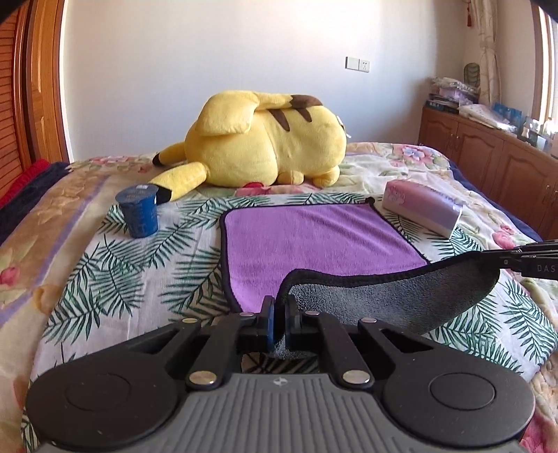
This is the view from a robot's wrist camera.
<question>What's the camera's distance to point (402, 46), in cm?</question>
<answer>126.0 centimeters</answer>
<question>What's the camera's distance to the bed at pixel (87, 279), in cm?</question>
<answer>26.7 centimeters</answer>
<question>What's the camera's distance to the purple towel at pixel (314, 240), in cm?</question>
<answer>36.8 centimeters</answer>
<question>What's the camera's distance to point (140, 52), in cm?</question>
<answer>104.5 centimeters</answer>
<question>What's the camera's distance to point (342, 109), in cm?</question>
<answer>150.5 centimeters</answer>
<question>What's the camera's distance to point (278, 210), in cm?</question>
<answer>43.8 centimeters</answer>
